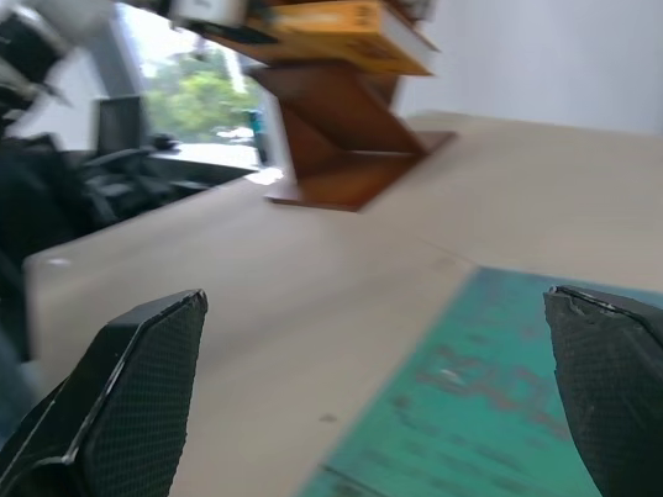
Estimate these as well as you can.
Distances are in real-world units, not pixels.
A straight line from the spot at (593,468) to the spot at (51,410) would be 83 mm long.
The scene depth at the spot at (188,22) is 456 mm.
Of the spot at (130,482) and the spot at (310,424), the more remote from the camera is the spot at (310,424).
